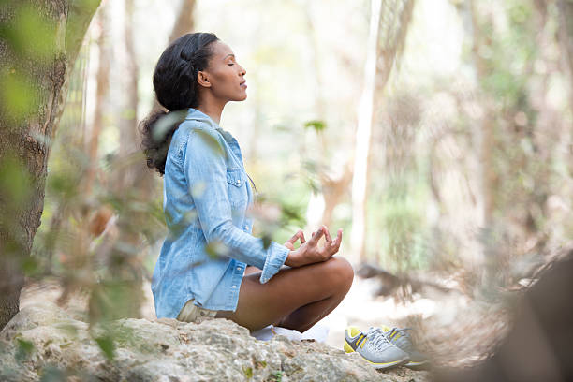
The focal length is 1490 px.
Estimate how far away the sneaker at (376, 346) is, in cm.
398.3
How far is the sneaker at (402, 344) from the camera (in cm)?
396.5
